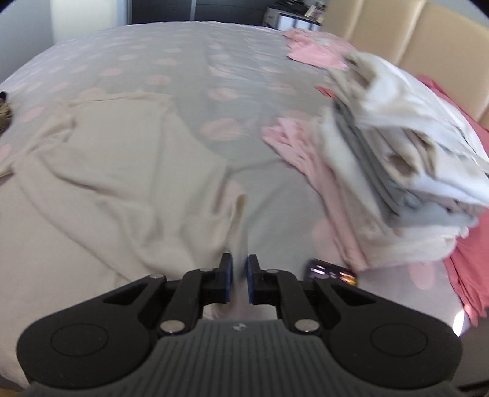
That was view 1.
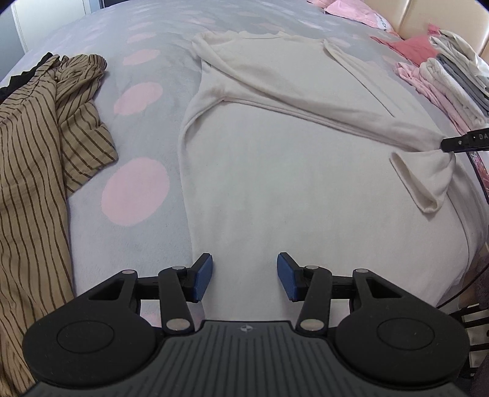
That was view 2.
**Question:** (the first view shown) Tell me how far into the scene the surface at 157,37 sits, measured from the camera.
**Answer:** Close to 0.787 meters.

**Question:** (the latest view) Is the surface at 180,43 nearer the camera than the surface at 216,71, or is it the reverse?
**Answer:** Should be the surface at 216,71.

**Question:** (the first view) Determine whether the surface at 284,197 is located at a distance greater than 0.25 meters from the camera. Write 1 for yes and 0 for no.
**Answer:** 1

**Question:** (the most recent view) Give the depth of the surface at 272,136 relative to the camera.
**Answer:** Its depth is about 0.238 meters.

